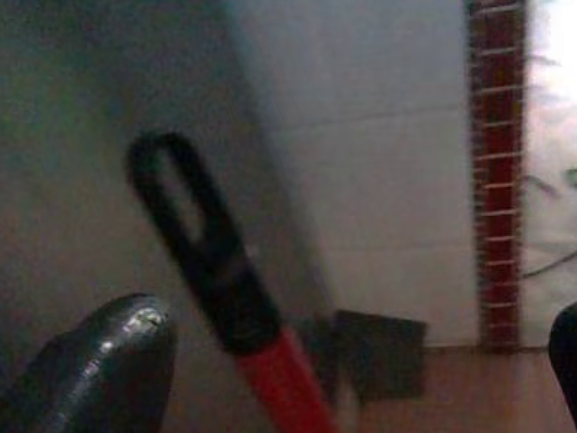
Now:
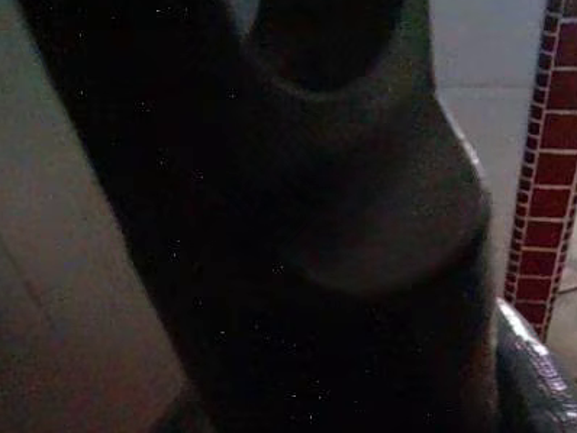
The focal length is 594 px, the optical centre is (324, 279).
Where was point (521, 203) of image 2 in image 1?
[477, 202]
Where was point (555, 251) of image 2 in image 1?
[511, 238]
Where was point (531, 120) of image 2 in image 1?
[473, 134]
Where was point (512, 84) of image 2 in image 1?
[450, 108]
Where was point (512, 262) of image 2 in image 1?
[479, 252]
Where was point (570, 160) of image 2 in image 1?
[507, 161]
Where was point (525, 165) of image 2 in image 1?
[475, 170]
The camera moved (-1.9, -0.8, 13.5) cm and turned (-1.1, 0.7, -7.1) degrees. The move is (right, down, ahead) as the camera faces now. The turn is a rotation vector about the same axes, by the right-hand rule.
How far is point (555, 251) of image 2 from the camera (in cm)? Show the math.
Match in image 1: (511, 238)
Lens distortion: small
Corrected for the turn = (511, 238) rotated by (1.1, -0.7, 7.1) degrees = (508, 250)
Shift in x = 508 − 555 = -47 px
Pixels from centre = 508 − 324 = 184 px
Depth = (focal length × move right − pixels from centre × move ahead) ÷ shift = (594 × (-1.9) − 184 × 13.5) ÷ (-47) = (-1128.6 − 2484) ÷ (-47) = -3612.6 ÷ (-47) = 76.9 cm
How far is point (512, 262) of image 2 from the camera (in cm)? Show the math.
Match in image 1: (479, 252)
Lens distortion: small
Corrected for the turn = (479, 252) rotated by (1.1, -0.7, 7.1) degrees = (474, 260)
Shift in x = 474 − 512 = -38 px
Pixels from centre = 474 − 324 = 150 px
Depth = (focal length × move right − pixels from centre × move ahead) ÷ shift = (594 × (-1.9) − 150 × 13.5) ÷ (-38) = (-1128.6 − 2025) ÷ (-38) = -3153.6 ÷ (-38) = 83.0 cm
